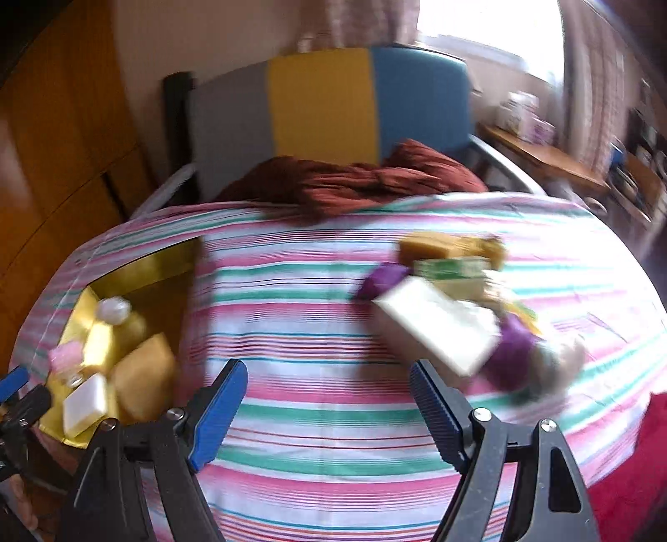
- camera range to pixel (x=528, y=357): 18.0 cm
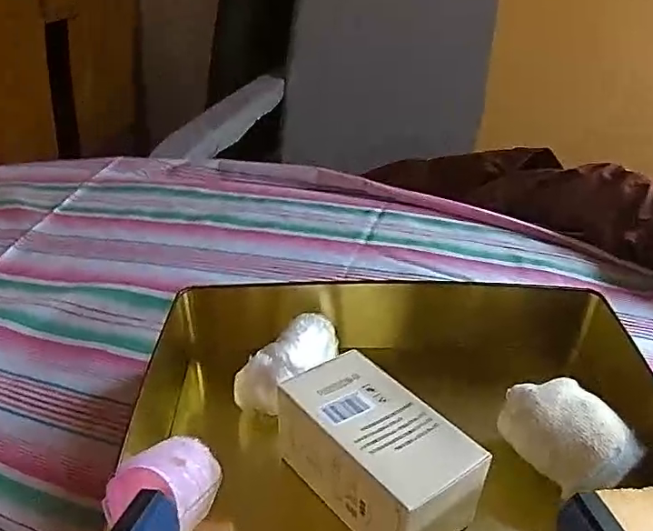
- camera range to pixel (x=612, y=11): 85.1 cm
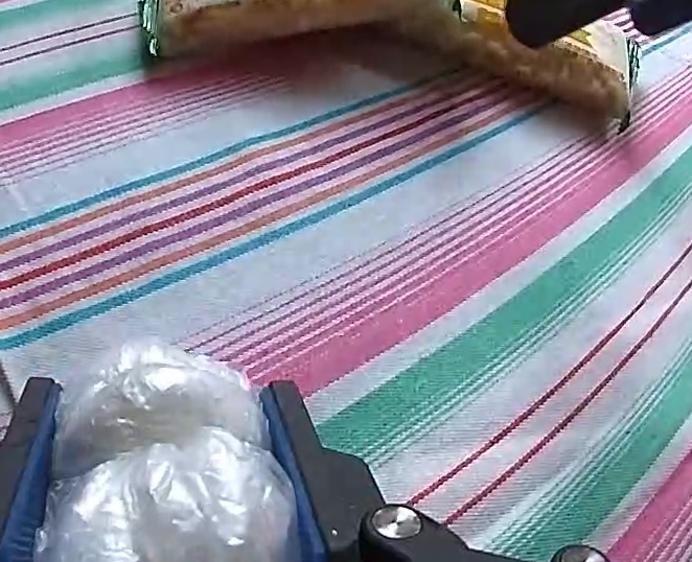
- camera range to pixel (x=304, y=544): 8.7 cm
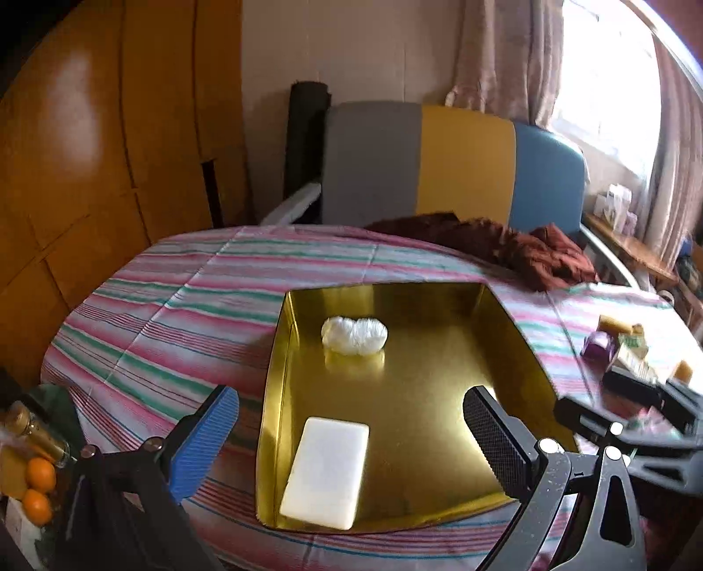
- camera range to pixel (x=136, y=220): 66.4 cm
